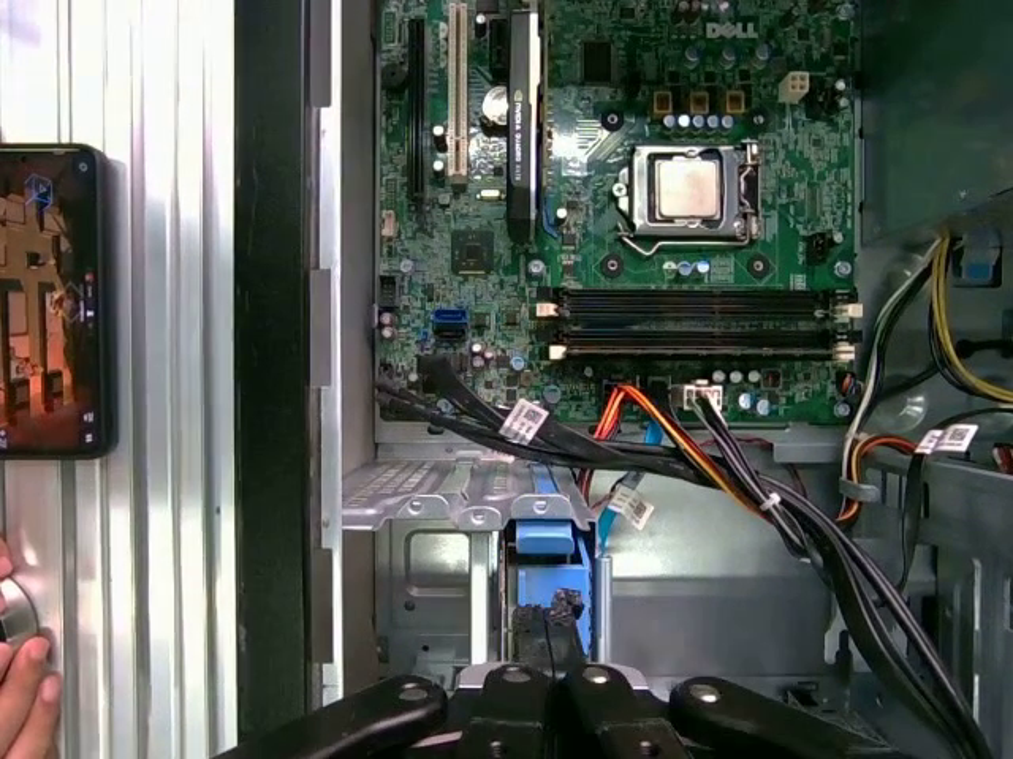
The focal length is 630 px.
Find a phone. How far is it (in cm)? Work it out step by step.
Position in the image: (54, 302)
Edge pixels: (58, 144), (58, 457)
Size in the image = 457 - 144 = 313 px
True size ≈ 16.5 cm
Depth = focal length * true size / size in the image = 630 * 16.5 / 313 = 33.2 cm
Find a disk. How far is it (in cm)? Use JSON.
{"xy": [545, 590], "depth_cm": 18.1}
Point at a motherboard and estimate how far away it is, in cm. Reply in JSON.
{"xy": [633, 207], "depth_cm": 31.5}
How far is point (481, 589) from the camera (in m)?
0.18
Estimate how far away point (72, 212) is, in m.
0.33
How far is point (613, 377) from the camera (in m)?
0.31
